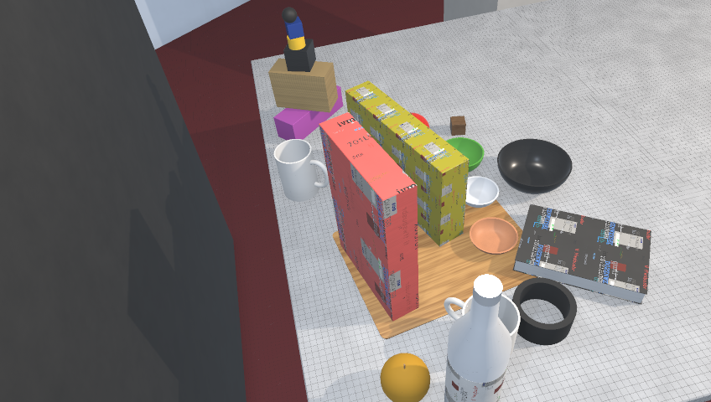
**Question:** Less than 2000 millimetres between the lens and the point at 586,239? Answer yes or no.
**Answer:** yes

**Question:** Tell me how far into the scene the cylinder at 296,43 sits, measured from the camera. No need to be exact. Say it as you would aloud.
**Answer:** one thousand one hundred eleven millimetres

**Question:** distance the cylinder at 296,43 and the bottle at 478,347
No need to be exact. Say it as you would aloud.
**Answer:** seven hundred seventy-three millimetres

